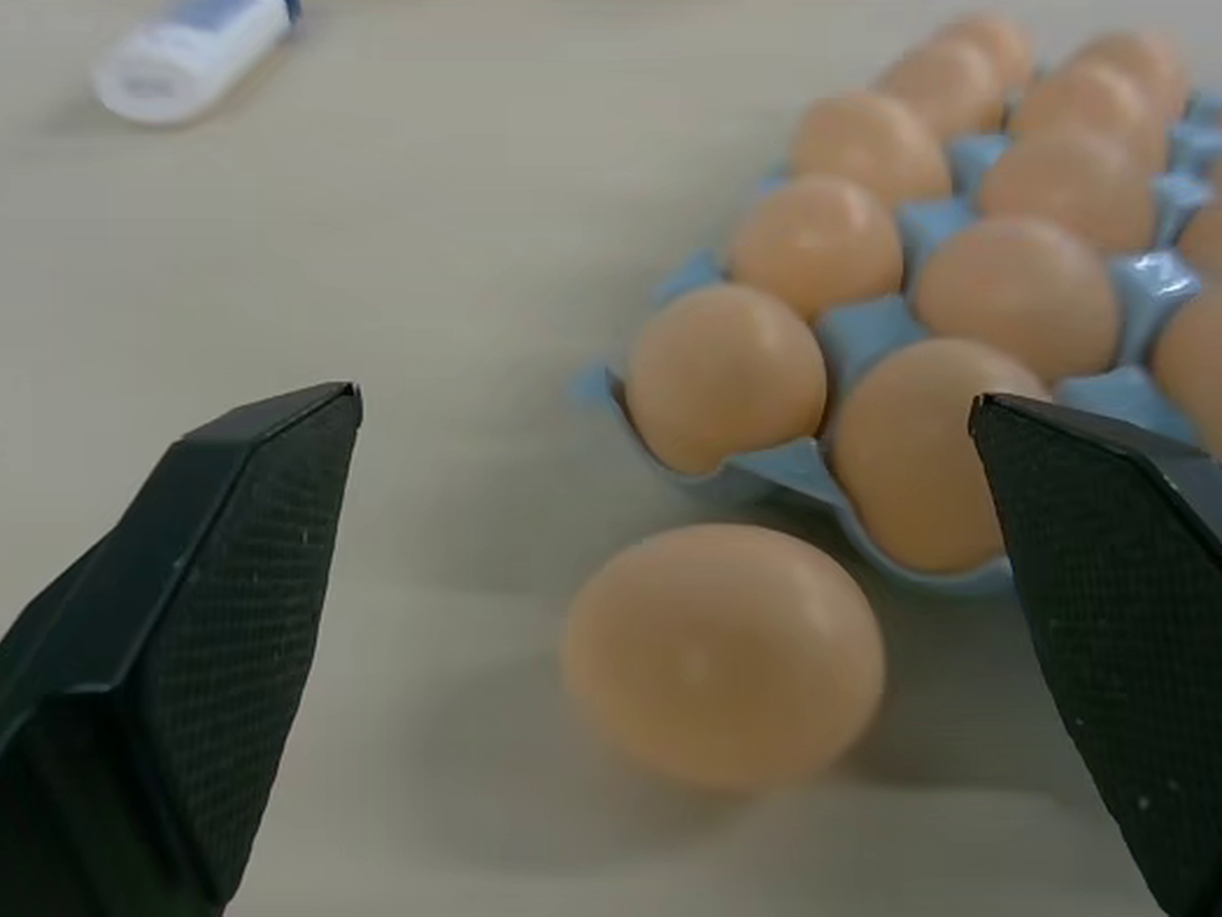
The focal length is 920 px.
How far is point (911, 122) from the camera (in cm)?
24.1
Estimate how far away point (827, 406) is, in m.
0.181
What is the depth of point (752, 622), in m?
0.127
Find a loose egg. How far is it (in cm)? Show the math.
Location: (722, 652)
Endpoints: (562, 657), (885, 657)
Span in the image = 885 - 562 = 323 px
Actual span: about 4.8 cm
Distance = focal length * actual span / span in the image = 920 * 4.8 / 323 = 13.7 cm
